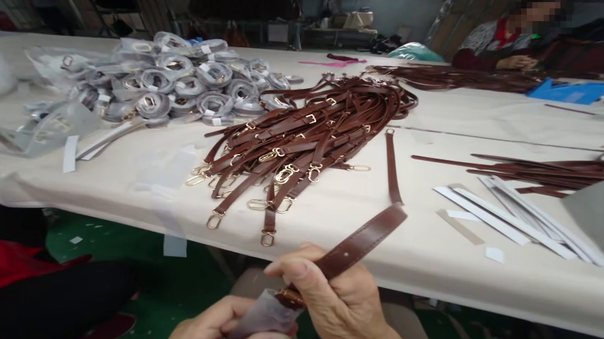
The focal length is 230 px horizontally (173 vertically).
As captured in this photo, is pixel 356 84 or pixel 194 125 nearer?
pixel 194 125

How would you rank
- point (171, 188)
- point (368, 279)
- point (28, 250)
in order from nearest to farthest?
1. point (368, 279)
2. point (171, 188)
3. point (28, 250)

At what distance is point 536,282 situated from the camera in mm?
370

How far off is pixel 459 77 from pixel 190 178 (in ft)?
4.742

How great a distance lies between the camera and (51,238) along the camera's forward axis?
1.002 metres

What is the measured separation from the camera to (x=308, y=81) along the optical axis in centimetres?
111.9

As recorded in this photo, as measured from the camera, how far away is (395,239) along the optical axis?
0.400 meters

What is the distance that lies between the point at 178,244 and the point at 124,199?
173 mm

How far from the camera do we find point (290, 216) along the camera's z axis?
409mm

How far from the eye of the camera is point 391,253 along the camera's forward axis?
0.381m

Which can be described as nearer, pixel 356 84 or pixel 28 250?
pixel 28 250

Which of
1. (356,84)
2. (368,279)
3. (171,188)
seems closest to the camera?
(368,279)

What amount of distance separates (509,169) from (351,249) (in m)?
0.634

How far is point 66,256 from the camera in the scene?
0.933 metres

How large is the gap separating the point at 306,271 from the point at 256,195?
0.961ft

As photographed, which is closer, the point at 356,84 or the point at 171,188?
the point at 171,188

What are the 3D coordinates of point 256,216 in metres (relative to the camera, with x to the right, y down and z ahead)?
(-0.085, 0.115, 0.406)

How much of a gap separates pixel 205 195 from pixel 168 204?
0.246ft

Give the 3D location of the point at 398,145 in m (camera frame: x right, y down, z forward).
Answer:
(0.265, -0.086, 0.656)

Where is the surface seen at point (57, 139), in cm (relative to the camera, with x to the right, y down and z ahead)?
(-60.2, -9.8, 50.8)

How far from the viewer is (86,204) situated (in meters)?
0.460

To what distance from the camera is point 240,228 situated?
0.410 metres

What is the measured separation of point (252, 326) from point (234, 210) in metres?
0.257
